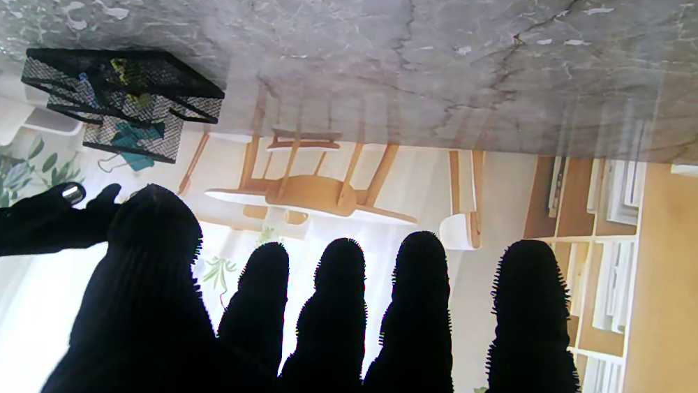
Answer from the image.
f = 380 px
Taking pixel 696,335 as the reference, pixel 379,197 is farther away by 0.172 metres.
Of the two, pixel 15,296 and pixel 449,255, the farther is pixel 15,296.
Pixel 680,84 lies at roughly 0.273 metres from the camera.
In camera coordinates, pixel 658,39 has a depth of 0.229 metres.
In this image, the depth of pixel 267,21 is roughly 0.279 metres.
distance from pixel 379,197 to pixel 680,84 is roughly 0.346 metres
